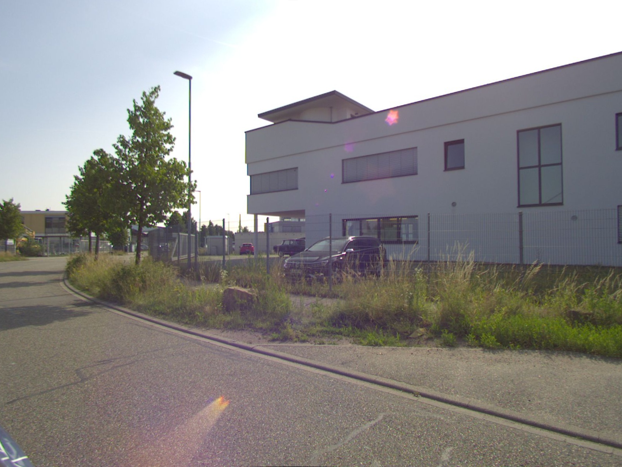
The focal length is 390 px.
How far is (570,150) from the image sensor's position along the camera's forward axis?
59.3 ft

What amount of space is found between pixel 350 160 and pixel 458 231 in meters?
8.11

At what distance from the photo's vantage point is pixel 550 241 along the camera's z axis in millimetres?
18507

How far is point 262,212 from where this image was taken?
3010 cm

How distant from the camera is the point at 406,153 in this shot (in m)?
23.0

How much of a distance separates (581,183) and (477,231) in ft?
15.7

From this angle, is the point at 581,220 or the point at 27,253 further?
the point at 27,253

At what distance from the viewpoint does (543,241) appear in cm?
1862

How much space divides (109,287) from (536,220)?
18.4 metres

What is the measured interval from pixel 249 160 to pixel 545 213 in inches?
820

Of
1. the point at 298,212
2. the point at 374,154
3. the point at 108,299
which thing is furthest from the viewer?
the point at 298,212

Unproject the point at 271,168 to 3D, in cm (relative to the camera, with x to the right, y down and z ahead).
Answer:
(-303, -483, 2961)

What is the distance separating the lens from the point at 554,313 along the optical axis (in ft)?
23.0

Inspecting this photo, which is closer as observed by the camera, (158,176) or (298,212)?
(158,176)

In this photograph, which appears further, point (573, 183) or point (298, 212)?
point (298, 212)

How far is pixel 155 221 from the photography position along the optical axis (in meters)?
10.1

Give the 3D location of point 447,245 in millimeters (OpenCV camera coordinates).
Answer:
(7374, 647, 21324)

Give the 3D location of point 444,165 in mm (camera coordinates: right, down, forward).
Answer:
(7330, -3624, 21634)

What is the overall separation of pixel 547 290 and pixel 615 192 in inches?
410

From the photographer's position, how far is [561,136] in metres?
19.7

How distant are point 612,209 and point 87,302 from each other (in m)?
20.3

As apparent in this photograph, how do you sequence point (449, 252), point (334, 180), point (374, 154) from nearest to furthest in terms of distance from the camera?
1. point (449, 252)
2. point (374, 154)
3. point (334, 180)

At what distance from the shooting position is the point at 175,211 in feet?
33.3
